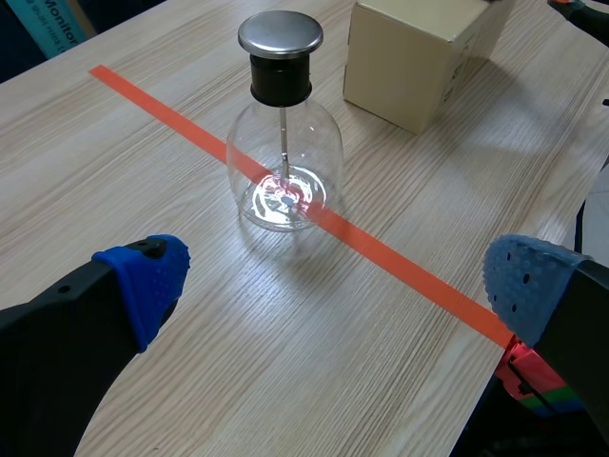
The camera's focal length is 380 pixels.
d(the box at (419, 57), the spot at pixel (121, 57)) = 14.1 inches.
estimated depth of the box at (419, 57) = 12.8 inches.
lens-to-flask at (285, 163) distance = 10.3 inches.
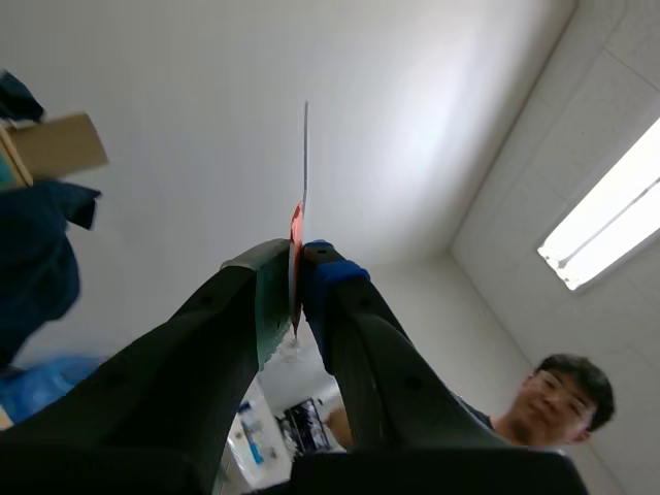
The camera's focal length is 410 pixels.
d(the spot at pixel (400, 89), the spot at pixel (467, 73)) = 11.0 inches.
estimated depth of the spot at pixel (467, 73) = 55.9 inches.
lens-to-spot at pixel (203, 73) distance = 39.3 inches.
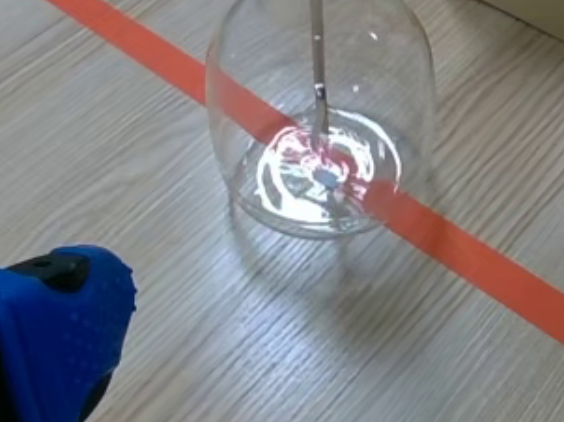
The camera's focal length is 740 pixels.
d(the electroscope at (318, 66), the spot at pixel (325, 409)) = 5.0 inches.
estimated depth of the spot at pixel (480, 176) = 13.1 inches.
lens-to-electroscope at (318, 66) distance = 10.1 inches.
